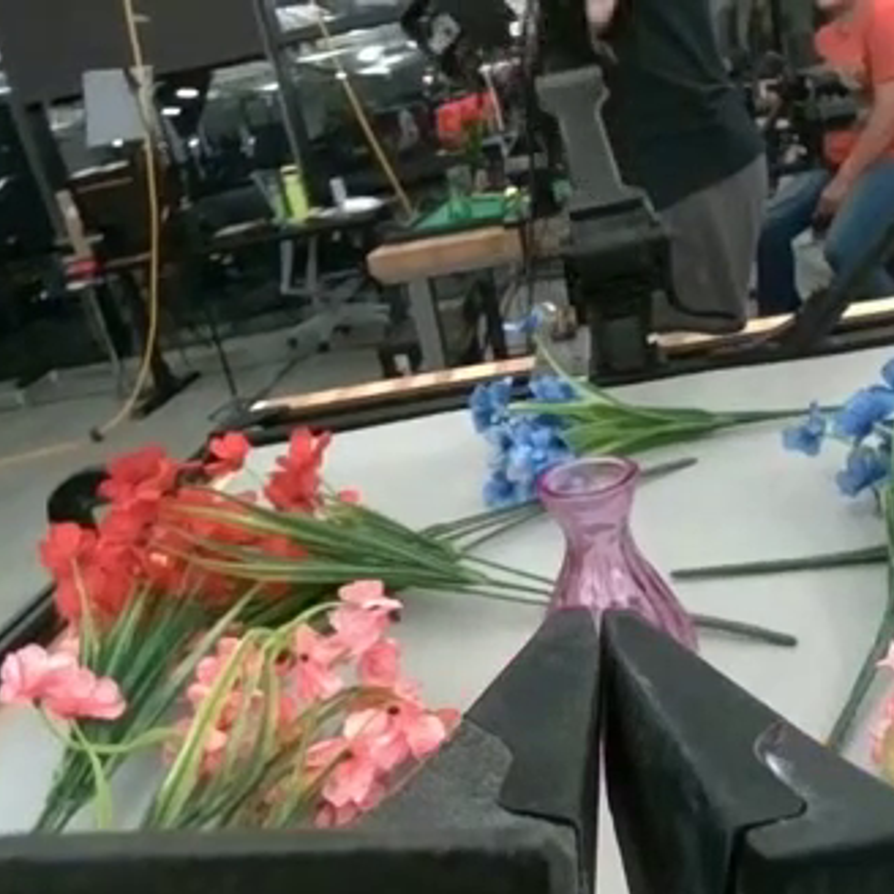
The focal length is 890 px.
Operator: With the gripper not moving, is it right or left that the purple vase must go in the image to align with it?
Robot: Left.
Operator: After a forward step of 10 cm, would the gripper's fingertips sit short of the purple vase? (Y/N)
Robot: Y.
